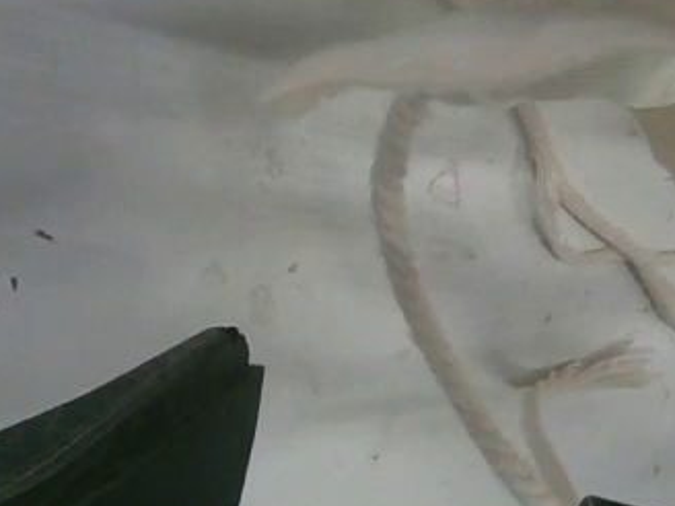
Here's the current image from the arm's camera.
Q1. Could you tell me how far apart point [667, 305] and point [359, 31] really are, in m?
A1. 0.174

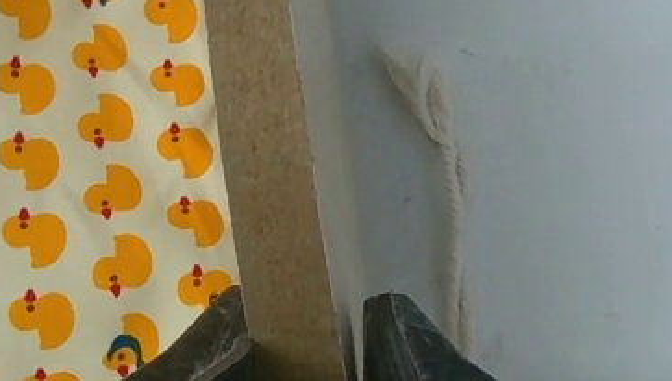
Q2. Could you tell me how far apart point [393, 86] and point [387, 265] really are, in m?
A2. 0.086

